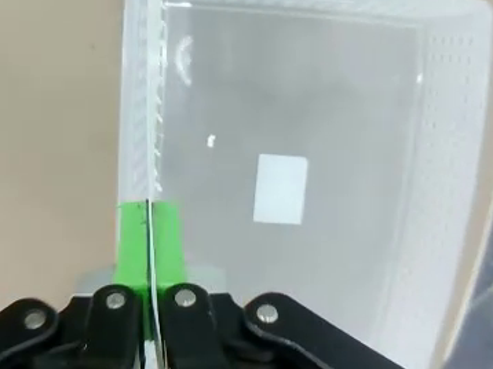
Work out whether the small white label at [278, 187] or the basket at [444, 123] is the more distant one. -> The small white label lies farther out.
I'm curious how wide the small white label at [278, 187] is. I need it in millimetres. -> About 36 millimetres across.
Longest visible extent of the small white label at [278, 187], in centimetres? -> My estimate is 5.1 centimetres.
